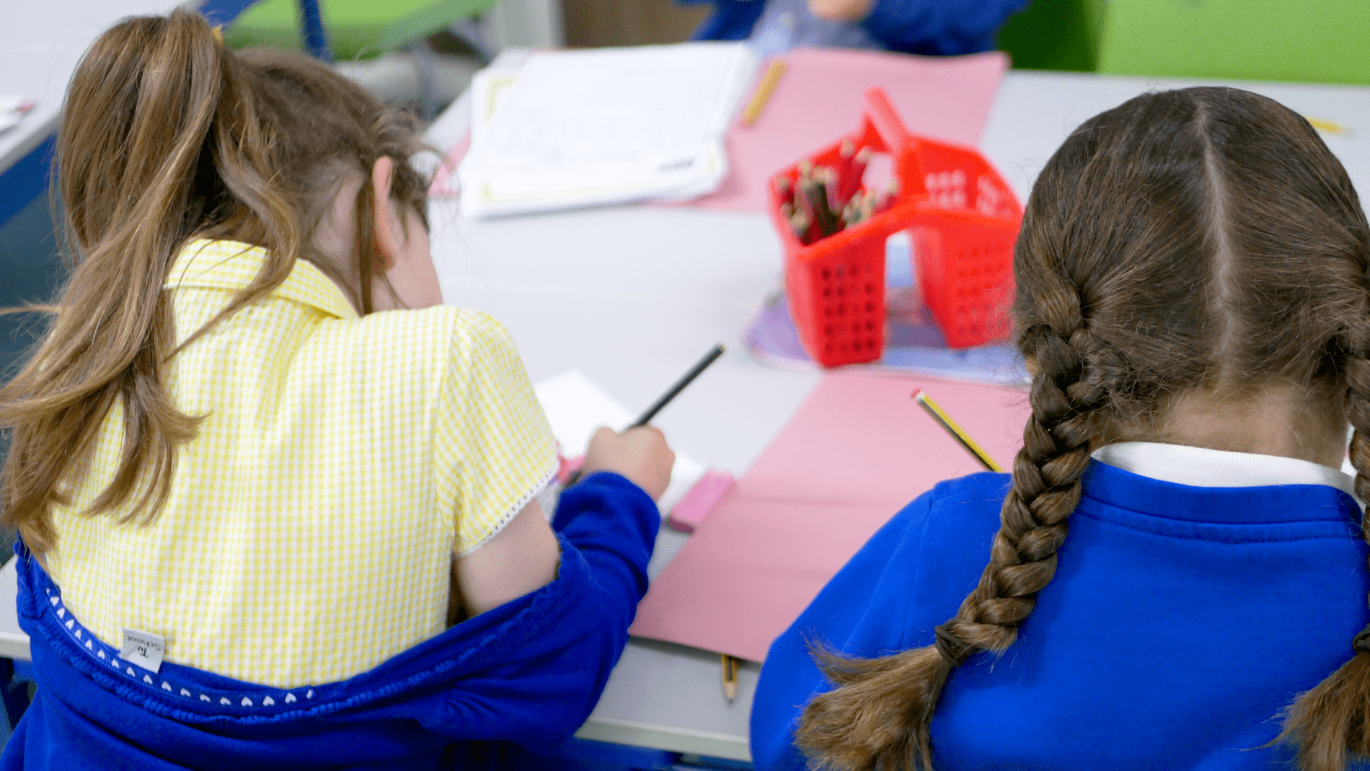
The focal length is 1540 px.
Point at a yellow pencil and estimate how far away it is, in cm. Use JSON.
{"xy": [955, 430], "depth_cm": 97.9}
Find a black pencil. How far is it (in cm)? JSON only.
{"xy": [669, 394], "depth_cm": 115.1}
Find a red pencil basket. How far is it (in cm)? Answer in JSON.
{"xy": [940, 249], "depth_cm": 120.7}
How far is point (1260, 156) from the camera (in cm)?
84.2
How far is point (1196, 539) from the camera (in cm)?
82.2
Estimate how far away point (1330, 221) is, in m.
0.84
